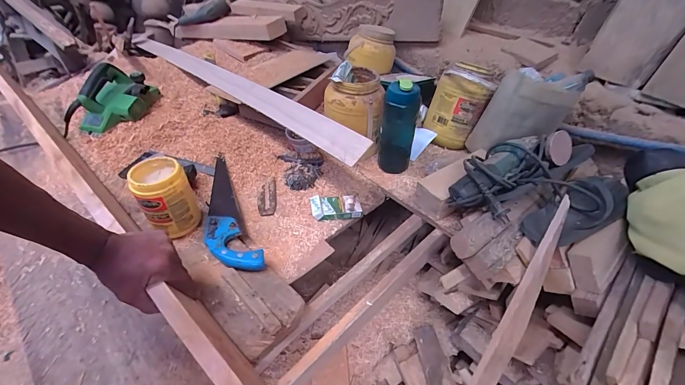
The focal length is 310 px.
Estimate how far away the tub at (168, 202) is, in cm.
62.4
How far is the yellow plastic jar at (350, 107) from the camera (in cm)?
84.1
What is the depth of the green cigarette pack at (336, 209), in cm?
74.7
